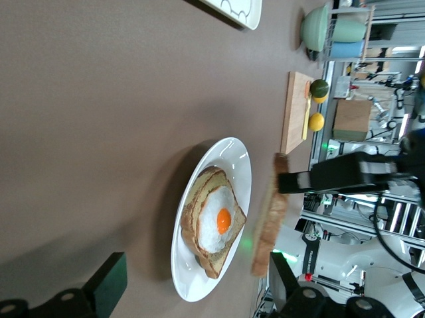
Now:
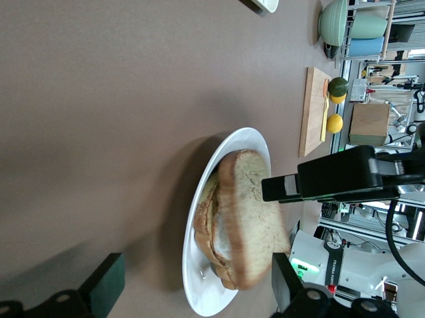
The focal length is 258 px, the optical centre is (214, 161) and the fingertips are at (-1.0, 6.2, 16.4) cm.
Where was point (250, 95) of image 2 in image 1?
[233, 105]
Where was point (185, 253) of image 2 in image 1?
[173, 247]
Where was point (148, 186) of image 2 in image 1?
[140, 190]
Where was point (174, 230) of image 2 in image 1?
[164, 229]
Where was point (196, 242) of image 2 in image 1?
[183, 238]
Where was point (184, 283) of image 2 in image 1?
[172, 274]
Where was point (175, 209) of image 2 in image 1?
[165, 209]
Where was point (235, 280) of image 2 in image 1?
[217, 270]
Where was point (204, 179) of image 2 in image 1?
[190, 183]
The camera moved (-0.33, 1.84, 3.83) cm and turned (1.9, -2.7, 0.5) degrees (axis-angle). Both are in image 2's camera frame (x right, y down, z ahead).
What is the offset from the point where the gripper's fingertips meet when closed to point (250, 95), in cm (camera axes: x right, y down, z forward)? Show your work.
In image 1: (233, 105)
Lens distortion: small
Corrected for the turn = (233, 105) rotated by (-1.9, 2.7, -0.5) degrees = (245, 113)
Shift in y = 113 - 95 = 18 px
Pixels from centre = 113 - 161 = -48 px
Depth = (focal length * move down - pixels from centre * move ahead) / shift = (258 * 1.84 - (-48) * 3.83) / 18 = (474.72 - (-183.84)) / 18 = 658.56 / 18 = 36.6 cm
Right of the camera: about 5.0 cm
Down from the camera: about -9.5 cm
From the fingertips = (right, down, depth) - fingertips = (5.0, -9.5, 36.6) - (-1.0, 6.2, 16.4) = (6.0, -15.7, 20.2) cm
Between the fingers? no
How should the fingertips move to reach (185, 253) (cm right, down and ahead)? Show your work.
In image 1: (173, 247)
Lens distortion: small
Corrected for the turn = (173, 247) rotated by (-1.9, 2.7, -0.5) degrees = (186, 256)
Shift in y = 256 - 253 = 3 px, too small to triangulate
Depth: about 21.9 cm
Right of the camera = (x - centre x) * depth / focal length = (185 - 214) * 21.9 / 258 = -2.5 cm
Down from the camera = (y - centre y) * depth / focal length = (253 - 161) * 21.9 / 258 = 7.8 cm
From the fingertips = (right, down, depth) - fingertips = (-2.5, 7.8, 21.9) - (-1.0, 6.2, 16.4) = (-1.5, 1.6, 5.5) cm
Between the fingers? no
